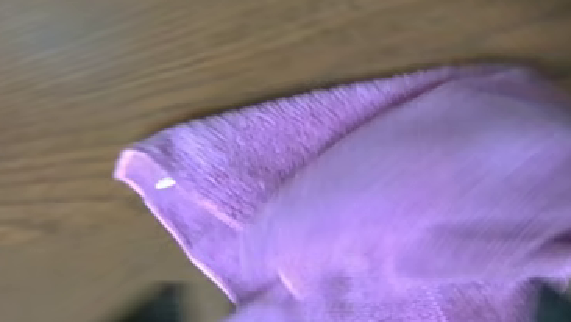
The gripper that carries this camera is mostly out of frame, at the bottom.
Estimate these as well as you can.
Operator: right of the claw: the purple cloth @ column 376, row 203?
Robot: yes
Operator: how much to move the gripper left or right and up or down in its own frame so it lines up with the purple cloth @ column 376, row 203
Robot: right: 13 millimetres, then down: 67 millimetres
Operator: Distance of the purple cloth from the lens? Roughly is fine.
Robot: 254 millimetres
